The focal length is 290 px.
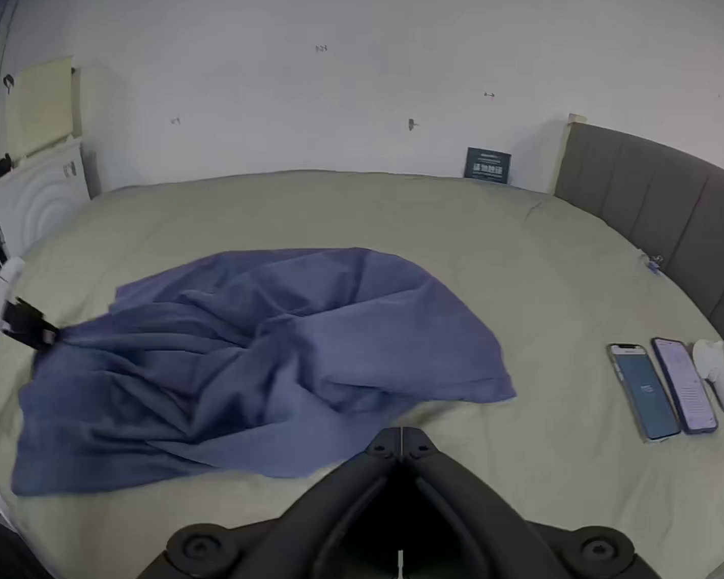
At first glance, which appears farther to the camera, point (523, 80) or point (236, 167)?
point (236, 167)

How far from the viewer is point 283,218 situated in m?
0.574

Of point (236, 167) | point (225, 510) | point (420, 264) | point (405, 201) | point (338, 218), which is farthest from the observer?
point (236, 167)

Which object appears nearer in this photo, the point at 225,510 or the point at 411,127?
the point at 225,510

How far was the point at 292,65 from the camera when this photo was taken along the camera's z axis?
818 mm

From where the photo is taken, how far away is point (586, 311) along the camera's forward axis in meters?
0.321

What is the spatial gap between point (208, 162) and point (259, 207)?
0.649 meters

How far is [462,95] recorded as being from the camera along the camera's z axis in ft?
2.714

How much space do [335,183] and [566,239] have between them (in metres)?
0.635

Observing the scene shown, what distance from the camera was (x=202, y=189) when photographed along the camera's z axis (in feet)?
2.739

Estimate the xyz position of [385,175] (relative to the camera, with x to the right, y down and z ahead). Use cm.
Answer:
(6.9, -38.5, 92.5)

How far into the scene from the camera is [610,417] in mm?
197

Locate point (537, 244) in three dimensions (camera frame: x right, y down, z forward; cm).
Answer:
(33.4, -9.2, 48.2)

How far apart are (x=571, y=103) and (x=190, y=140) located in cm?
150.6

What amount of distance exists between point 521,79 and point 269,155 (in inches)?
38.06

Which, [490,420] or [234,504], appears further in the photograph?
[490,420]

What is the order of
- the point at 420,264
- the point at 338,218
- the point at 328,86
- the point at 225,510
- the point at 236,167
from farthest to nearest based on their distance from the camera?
the point at 236,167, the point at 328,86, the point at 338,218, the point at 420,264, the point at 225,510

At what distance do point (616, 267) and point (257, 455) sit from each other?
2.054 ft

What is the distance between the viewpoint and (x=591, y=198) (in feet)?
2.125

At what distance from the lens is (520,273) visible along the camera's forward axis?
0.401m

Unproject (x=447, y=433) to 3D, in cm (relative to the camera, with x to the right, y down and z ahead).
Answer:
(6.8, 12.0, 21.1)

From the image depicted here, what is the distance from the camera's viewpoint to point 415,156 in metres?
0.976

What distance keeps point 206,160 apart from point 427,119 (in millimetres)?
875
